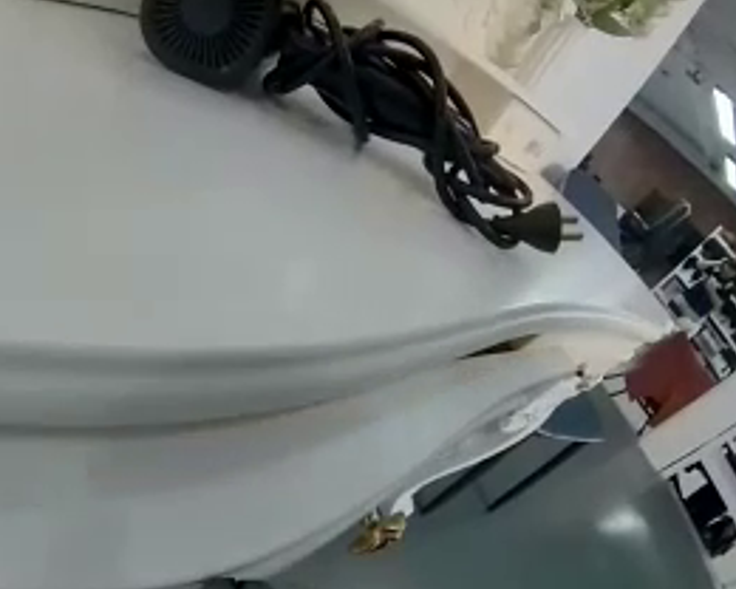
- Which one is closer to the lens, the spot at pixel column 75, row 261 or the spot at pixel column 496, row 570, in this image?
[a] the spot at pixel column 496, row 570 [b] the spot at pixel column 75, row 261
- b
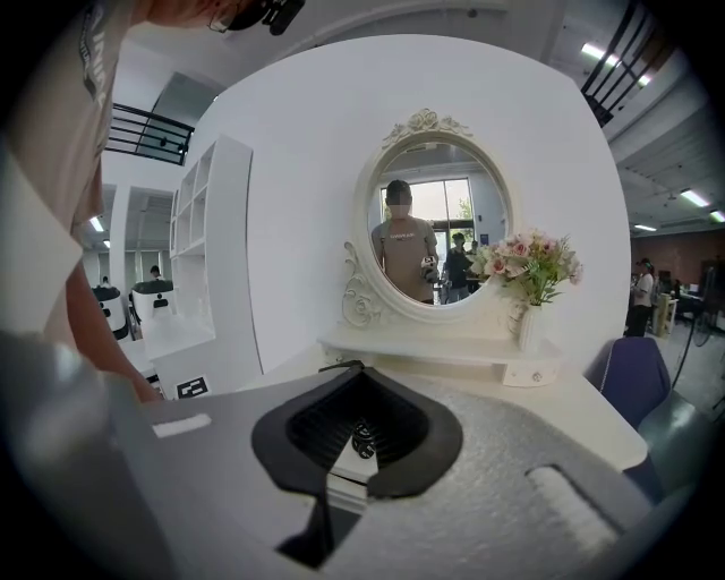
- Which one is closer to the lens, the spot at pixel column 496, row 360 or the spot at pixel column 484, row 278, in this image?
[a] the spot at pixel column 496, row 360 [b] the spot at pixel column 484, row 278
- a
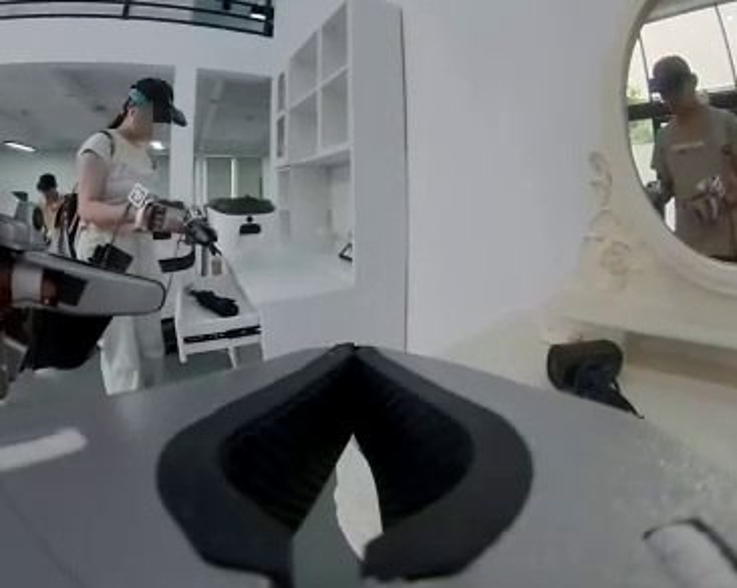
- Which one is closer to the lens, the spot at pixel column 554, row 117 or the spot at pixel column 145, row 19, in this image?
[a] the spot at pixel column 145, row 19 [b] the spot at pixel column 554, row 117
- b
